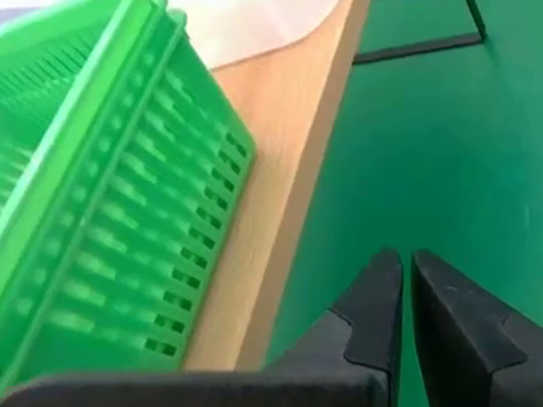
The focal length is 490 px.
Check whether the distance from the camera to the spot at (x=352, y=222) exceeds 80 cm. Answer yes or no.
No.
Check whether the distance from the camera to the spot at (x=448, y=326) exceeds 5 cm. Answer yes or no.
Yes.
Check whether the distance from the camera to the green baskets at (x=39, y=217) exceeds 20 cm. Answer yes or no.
No.
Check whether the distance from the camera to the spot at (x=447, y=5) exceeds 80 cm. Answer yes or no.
No.
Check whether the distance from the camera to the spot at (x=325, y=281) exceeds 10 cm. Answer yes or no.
Yes.
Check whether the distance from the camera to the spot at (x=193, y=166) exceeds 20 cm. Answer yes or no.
No.
